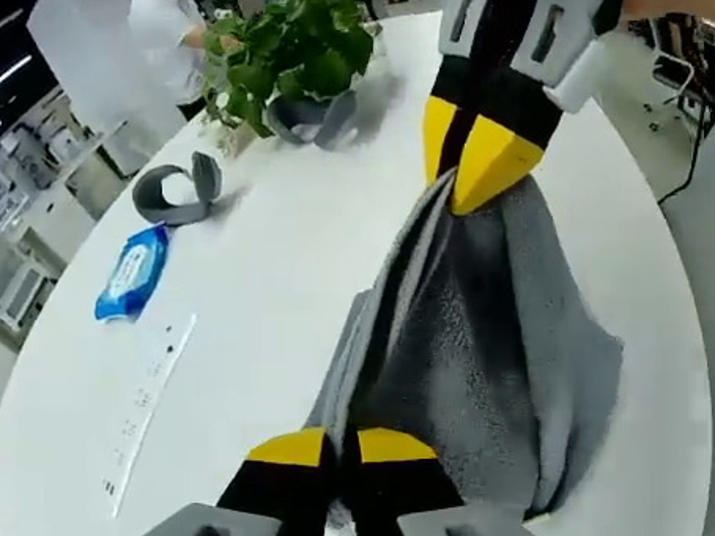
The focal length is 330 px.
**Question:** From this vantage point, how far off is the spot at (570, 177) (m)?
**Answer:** Approximately 0.352 metres

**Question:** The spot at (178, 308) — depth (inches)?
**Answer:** Approximately 15.7 inches

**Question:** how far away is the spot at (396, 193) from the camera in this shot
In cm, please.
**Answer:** Approximately 41.7 centimetres

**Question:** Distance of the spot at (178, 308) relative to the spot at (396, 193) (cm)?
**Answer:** Approximately 32.3 centimetres

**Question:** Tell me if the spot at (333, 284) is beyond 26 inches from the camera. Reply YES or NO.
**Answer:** NO

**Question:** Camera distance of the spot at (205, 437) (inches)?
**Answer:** Approximately 10.7 inches

